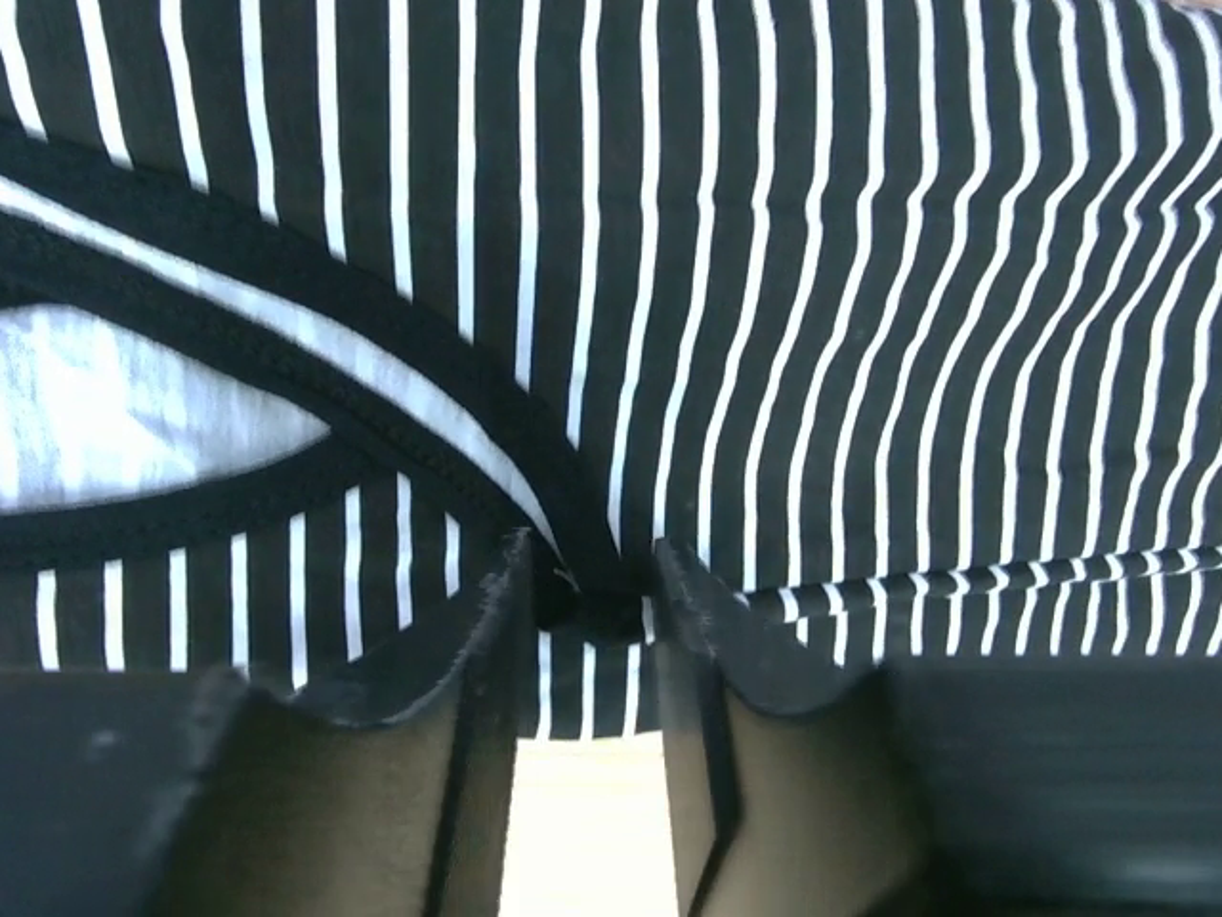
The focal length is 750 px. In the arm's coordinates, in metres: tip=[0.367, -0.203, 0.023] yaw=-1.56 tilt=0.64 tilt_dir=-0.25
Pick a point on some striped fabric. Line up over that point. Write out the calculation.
Striped fabric: at (850, 277)
Spot straight below the gripper: (589, 542)
Error right in the image ≈ 0.056 m
Error up in the image ≈ 0.053 m
Image right, in the arm's axes = (cos(yaw), sin(yaw)) = (cos(-1.56), sin(-1.56)) = (0.011, -1.000)
Image up, in the arm's axes = (-sin(yaw), cos(yaw)) = (1.000, 0.011)
Move = error right × image right + error up × image up = 0.056 × (0.011, -1.000) + 0.053 × (1.000, 0.011) = (0.054, -0.055) m
Goal = tip + move = (0.367, -0.203) + (0.054, -0.055) = (0.421, -0.258) m
Length of the move = √(0.054² + (-0.055)²) = 0.077 m
Lined up to begin with (within 0.02 m)? 0.077 ≥ 0.02, so no
